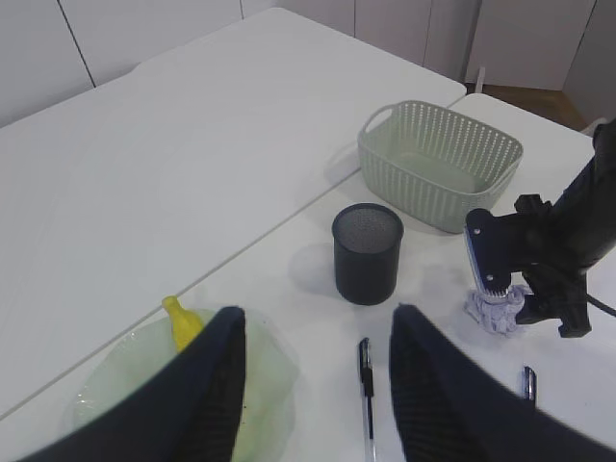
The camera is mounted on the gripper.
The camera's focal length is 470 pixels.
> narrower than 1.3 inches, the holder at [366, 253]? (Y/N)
N
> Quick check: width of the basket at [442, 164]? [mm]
about 214 millimeters
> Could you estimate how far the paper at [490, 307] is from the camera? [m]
about 0.55 meters
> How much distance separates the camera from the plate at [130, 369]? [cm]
about 52 centimeters
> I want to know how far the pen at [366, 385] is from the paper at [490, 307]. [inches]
about 7 inches
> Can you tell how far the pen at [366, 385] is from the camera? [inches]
about 20 inches
